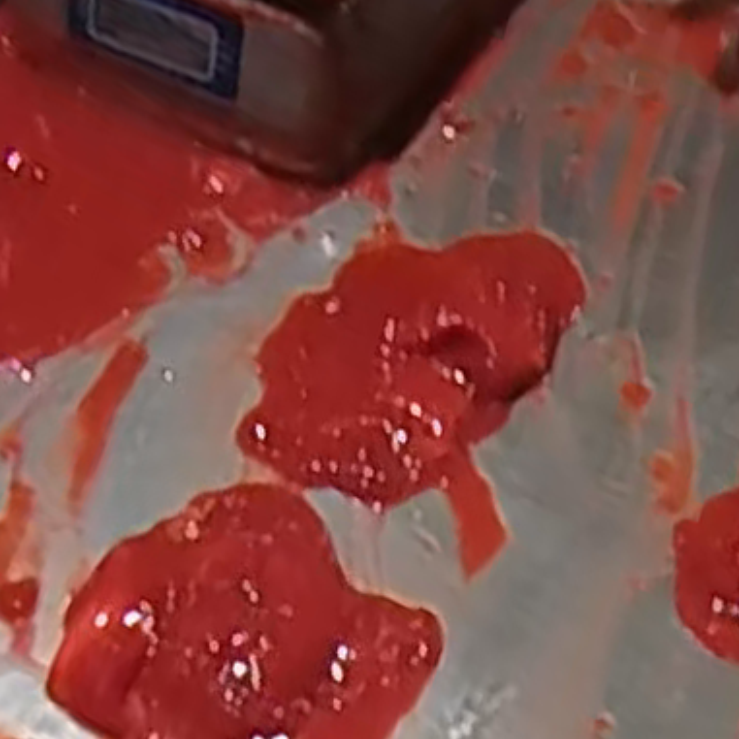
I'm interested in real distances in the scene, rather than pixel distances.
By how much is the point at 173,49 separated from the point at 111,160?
72 millimetres

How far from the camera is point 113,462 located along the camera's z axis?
68.6cm

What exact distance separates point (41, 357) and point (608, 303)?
0.292 m

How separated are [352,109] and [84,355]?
0.657 feet

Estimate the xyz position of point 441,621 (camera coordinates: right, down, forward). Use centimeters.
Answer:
(3.1, 10.9, 61.8)

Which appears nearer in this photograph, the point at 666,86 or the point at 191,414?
the point at 191,414

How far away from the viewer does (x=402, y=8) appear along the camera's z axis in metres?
0.787

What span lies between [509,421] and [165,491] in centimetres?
16.7

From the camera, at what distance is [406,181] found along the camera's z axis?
797mm

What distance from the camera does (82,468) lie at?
0.685 m

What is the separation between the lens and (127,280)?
76.3 cm

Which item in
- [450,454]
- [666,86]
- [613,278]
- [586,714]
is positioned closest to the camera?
[586,714]

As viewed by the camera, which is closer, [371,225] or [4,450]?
[4,450]

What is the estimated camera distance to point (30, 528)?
663 millimetres

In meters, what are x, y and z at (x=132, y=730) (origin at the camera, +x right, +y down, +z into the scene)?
(-0.097, 0.147, 0.583)

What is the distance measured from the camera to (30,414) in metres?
0.707

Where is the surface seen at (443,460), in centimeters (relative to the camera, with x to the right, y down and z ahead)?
(3.5, 4.3, 66.7)

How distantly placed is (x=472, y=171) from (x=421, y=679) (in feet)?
1.023

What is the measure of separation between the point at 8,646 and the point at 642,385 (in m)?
0.321

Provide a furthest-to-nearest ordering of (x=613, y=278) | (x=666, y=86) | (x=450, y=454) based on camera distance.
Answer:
(x=666, y=86) → (x=613, y=278) → (x=450, y=454)

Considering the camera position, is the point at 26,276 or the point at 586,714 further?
the point at 26,276

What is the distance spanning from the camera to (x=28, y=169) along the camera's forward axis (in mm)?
808

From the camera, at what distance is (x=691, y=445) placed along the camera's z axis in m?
0.673
